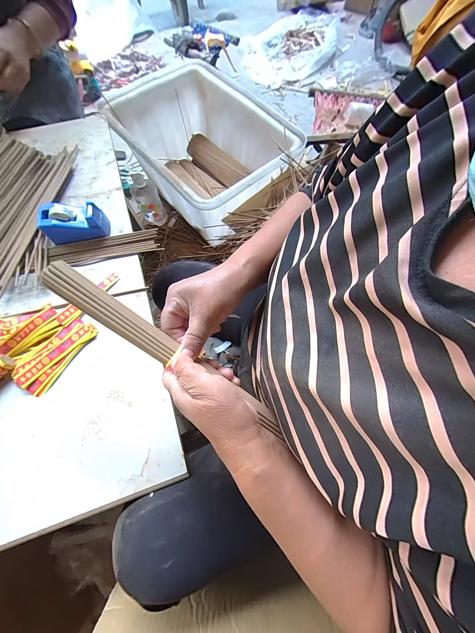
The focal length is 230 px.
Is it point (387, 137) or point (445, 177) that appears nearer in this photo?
point (445, 177)

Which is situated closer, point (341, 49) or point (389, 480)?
point (389, 480)

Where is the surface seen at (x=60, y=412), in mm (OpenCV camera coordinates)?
(-261, 141, 344)

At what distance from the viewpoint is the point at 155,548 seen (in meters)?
0.267

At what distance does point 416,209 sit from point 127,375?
1.271 feet

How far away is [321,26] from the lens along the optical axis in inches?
52.50

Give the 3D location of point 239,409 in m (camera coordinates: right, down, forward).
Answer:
(0.002, 0.077, 0.192)

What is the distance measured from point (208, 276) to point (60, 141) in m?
0.593

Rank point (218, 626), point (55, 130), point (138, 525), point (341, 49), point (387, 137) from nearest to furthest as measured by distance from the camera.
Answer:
point (387, 137) → point (138, 525) → point (218, 626) → point (55, 130) → point (341, 49)

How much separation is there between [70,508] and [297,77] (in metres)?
1.919

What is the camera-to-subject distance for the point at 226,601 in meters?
0.339

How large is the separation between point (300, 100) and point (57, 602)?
204.5 centimetres

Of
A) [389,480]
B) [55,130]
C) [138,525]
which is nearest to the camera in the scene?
[389,480]

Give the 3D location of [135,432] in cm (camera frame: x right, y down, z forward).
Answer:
(-14.8, 16.9, 33.6)

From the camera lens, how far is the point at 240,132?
0.854 metres

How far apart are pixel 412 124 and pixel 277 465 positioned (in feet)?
0.915

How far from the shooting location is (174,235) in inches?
37.28

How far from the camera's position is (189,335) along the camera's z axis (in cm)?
23.4

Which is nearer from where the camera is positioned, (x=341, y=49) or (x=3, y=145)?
(x=3, y=145)

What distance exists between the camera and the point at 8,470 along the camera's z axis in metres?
0.320

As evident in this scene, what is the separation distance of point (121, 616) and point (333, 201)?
57.9 centimetres

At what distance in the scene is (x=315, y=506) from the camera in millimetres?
190

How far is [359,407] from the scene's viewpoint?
138 millimetres
